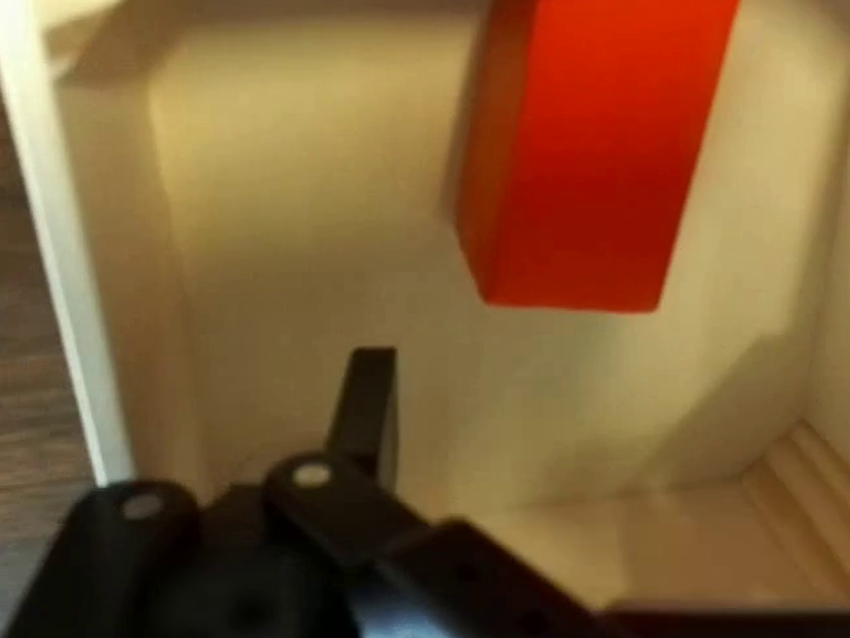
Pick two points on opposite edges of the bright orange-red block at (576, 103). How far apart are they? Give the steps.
Physical size: about 4.0 cm
Edges: (470, 79), (704, 132)
Size in pixels = sqrt((704 - 470)^2 + (132 - 79)^2) = 240 px
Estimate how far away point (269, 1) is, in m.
0.151
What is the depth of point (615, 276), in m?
0.156
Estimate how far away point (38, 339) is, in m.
0.171
